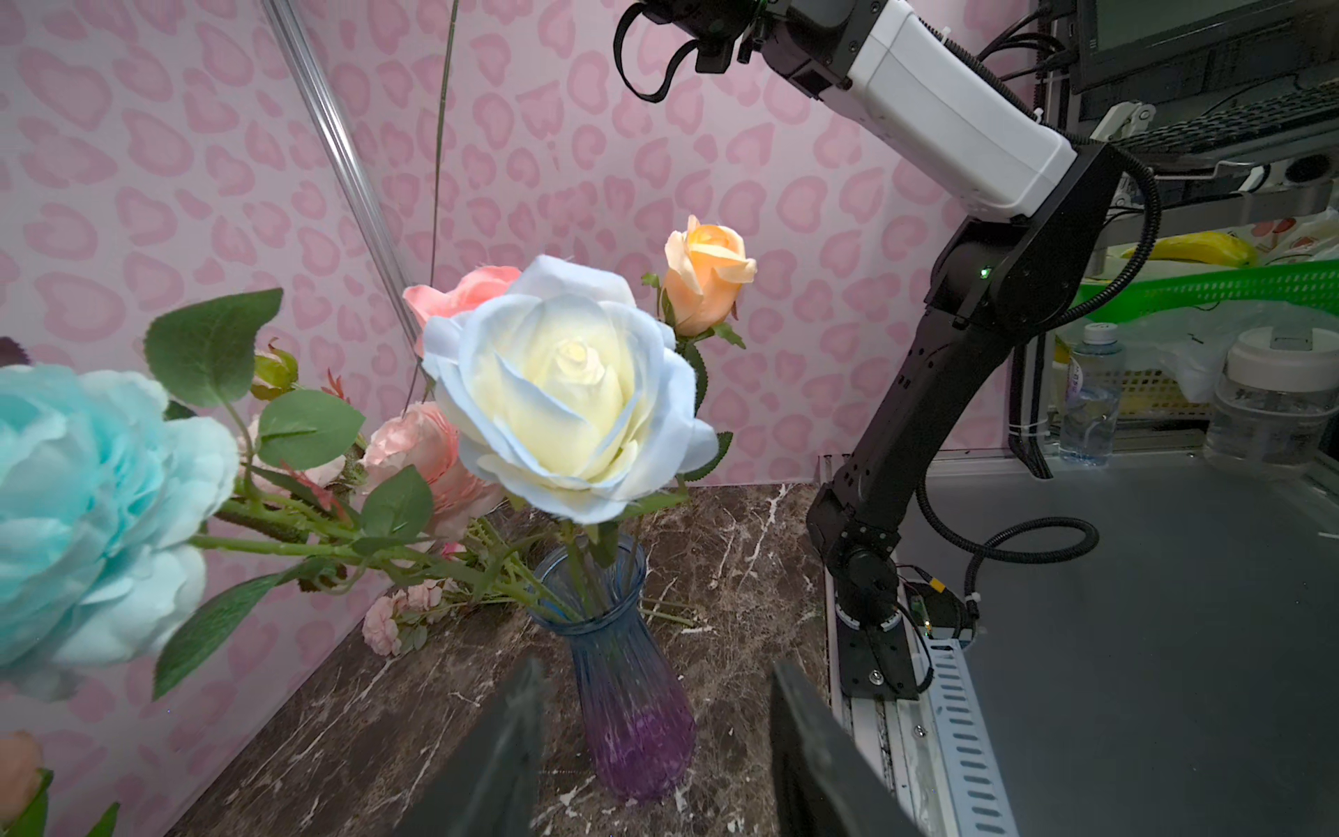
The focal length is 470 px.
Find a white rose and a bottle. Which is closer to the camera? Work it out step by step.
White rose: at (560, 373), depth ≈ 13.1 cm
Bottle: at (1090, 411), depth ≈ 63.0 cm
Compare the depths: 13.1 < 63.0
Answer: white rose
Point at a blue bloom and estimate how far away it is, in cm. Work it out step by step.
Location: (114, 480)
Edges: (119, 372), (119, 662)
Apparent size = 662 − 372 = 290 px
Actual size ≈ 7.2 cm
Depth = focal length × actual size / apparent size = 470 × 7.2 / 290 = 11.7 cm
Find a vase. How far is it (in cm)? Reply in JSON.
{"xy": [634, 702], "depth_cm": 39.8}
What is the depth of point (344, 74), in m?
0.76
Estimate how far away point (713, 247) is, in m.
0.23
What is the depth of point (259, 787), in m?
0.54
